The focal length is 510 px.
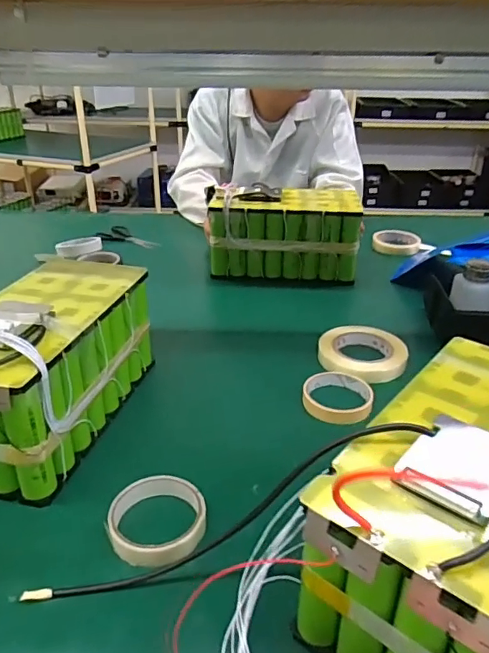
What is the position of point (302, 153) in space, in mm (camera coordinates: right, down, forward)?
(143, -422, 1245)

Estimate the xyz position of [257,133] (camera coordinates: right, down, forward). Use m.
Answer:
(0.032, -0.467, 1.227)

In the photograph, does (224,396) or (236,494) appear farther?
(224,396)

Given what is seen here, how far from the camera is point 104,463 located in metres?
0.545

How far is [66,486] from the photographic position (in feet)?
1.682

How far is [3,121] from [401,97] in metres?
1.911

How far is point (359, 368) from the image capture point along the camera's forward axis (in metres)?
0.676

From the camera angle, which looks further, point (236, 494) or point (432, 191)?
point (432, 191)

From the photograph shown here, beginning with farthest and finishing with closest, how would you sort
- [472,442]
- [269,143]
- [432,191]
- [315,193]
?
[432,191] → [269,143] → [315,193] → [472,442]

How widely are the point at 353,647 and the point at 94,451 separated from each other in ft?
1.072

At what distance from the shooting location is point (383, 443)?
14.33 inches

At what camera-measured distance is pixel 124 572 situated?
43.6 centimetres

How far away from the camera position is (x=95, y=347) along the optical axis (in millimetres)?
546

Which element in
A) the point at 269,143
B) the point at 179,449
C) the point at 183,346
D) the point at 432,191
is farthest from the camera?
the point at 432,191

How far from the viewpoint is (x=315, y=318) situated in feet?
3.213

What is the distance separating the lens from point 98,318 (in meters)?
0.543

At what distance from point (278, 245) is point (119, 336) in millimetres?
412

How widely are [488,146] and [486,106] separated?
24.4 centimetres

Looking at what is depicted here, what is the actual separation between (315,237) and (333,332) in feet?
0.754

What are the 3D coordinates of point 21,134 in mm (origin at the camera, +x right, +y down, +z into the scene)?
(-1099, -947, 2508)

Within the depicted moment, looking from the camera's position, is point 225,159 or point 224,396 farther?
point 225,159

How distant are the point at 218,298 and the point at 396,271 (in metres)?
0.346

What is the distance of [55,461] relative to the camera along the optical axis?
503mm
